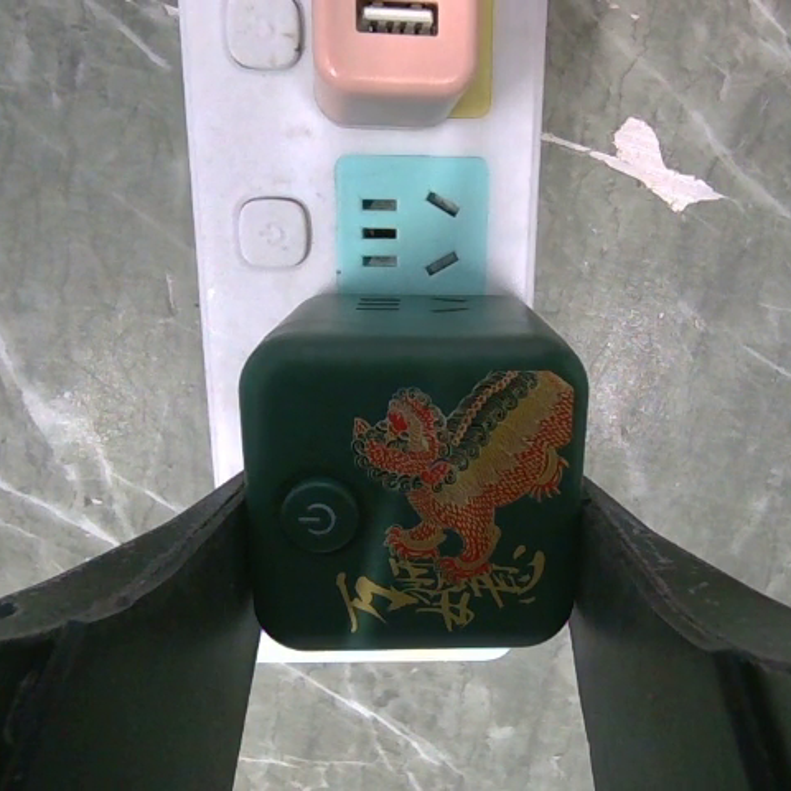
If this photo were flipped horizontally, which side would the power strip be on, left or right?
Right.
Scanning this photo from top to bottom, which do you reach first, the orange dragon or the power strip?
The power strip.
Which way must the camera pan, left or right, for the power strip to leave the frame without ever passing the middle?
Right.
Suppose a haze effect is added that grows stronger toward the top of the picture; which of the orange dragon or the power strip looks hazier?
The power strip.
